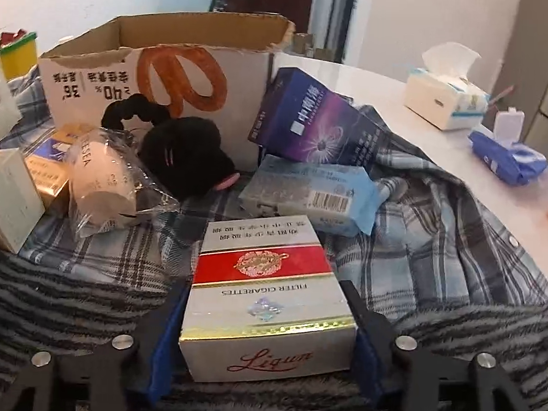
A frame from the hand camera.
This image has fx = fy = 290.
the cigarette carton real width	5.4 centimetres
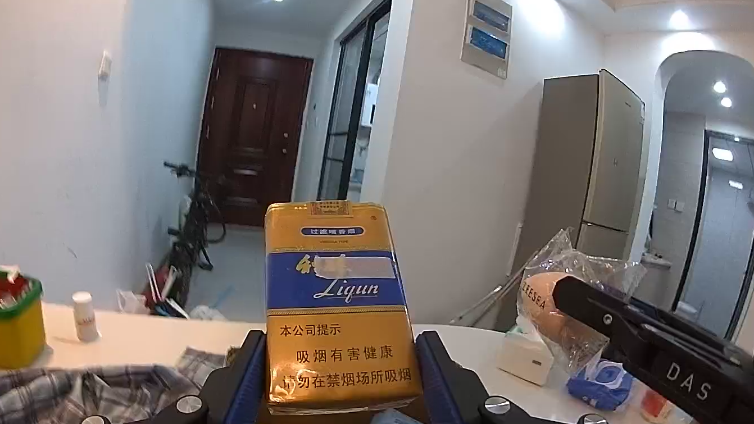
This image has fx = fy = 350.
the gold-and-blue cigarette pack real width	5.0 centimetres
